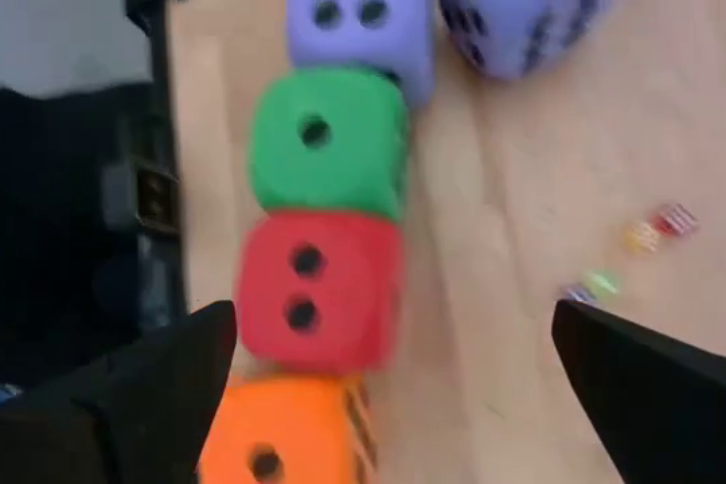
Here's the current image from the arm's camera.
> Is the purple die near (515,35)'s pixel x-coordinate less than half the image width?
No.
> Reading the image line by line, starting at the top like a page of text, which of the red die near (317,281) or the purple die near (515,35) comes later?
The red die.
> If the picture were rotated 270 degrees clockwise, would the purple die near (515,35) appear above or below the red die near (317,281)?
Above.
